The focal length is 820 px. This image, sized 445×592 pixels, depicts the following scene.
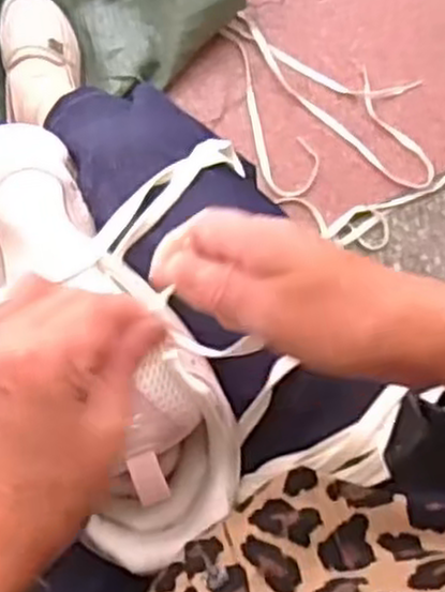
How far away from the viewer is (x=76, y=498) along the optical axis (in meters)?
0.300

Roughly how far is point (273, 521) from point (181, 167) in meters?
0.196

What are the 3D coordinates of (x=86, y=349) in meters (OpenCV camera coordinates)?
(-0.050, 0.020, 0.305)

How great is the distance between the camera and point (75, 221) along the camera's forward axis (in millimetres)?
491

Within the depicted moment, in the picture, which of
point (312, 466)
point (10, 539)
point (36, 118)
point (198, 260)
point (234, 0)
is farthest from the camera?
point (234, 0)

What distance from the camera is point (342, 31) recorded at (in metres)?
0.942

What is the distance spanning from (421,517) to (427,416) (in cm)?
9.2

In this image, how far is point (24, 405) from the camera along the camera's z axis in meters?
0.291

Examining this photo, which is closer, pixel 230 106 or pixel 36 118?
pixel 36 118

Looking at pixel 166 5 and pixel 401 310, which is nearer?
pixel 401 310

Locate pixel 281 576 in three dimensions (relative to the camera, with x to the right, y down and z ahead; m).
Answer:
(0.026, 0.127, 0.389)

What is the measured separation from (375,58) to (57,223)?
60.7cm

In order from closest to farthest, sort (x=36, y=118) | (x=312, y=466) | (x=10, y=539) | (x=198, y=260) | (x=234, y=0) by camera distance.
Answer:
1. (x=10, y=539)
2. (x=198, y=260)
3. (x=312, y=466)
4. (x=36, y=118)
5. (x=234, y=0)

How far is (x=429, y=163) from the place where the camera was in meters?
0.933

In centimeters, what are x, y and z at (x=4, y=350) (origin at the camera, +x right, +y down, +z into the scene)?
(-7.9, 2.0, 29.8)

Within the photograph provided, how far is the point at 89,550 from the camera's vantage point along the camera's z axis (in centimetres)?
44.2

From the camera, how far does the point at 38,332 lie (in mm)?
302

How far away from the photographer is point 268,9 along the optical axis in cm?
94.1

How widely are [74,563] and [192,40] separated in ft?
2.048

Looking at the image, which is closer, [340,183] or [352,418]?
[352,418]

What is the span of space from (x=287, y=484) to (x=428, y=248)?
1.829 ft

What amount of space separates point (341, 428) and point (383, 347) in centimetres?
14.5

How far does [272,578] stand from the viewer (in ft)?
1.272
